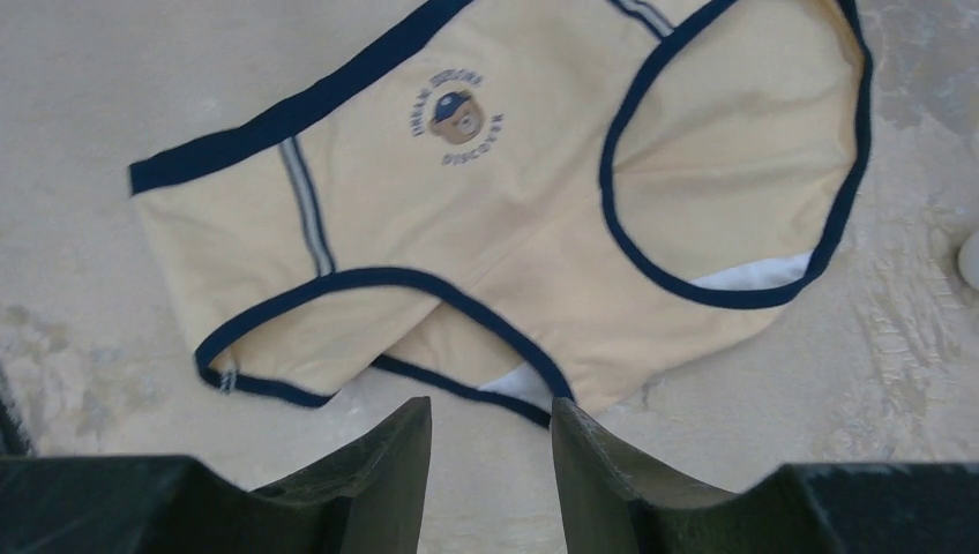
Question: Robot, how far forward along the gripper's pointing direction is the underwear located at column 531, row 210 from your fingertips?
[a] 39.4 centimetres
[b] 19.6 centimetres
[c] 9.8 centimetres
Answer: c

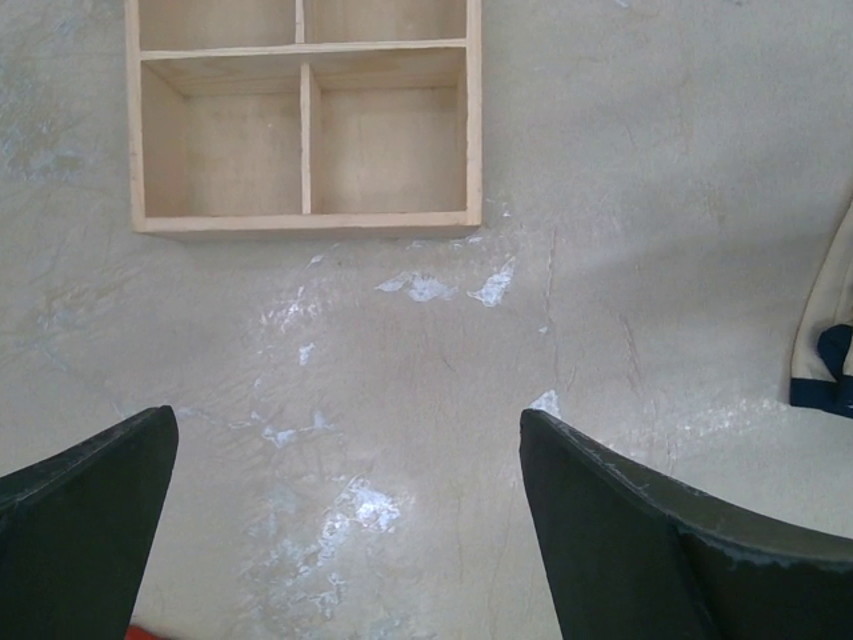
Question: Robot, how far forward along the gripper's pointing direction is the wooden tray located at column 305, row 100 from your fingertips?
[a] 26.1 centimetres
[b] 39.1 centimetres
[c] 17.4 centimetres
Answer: c

